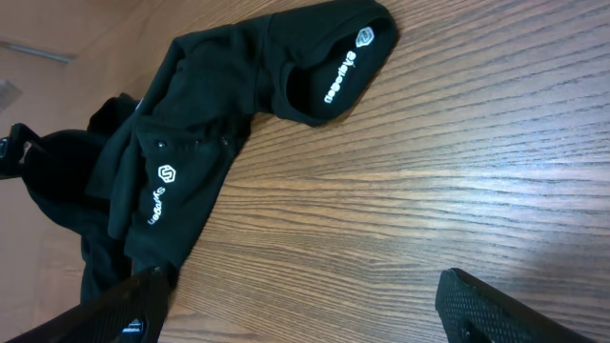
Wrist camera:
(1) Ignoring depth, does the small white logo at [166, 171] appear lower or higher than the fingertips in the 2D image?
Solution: higher
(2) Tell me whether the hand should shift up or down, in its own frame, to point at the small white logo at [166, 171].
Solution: down
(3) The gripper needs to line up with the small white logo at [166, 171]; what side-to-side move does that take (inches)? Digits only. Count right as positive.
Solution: -6.7
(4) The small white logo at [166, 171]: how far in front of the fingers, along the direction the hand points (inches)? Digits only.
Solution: 10.8
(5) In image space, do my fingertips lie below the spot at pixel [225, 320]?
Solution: no
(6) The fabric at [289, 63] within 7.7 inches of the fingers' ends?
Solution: no
